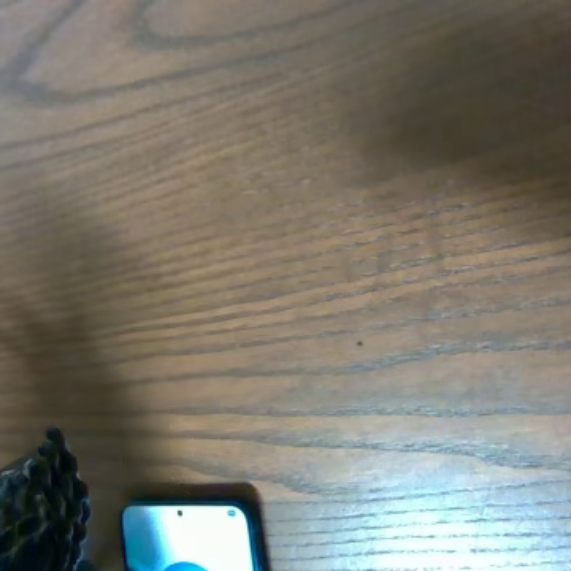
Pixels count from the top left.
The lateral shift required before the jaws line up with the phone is 6.4cm to the left.
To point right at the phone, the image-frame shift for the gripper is down.
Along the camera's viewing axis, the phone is 24.2cm out.
